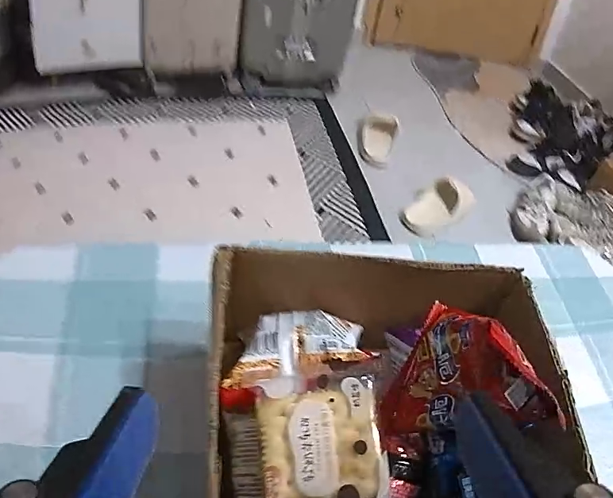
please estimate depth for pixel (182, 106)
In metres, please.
1.787 metres

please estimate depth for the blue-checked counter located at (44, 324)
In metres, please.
0.382 metres

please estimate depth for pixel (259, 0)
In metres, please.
1.810 metres

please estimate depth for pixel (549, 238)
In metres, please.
1.616 metres

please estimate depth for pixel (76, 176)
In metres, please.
1.404 metres

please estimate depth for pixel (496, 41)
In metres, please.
3.015 metres

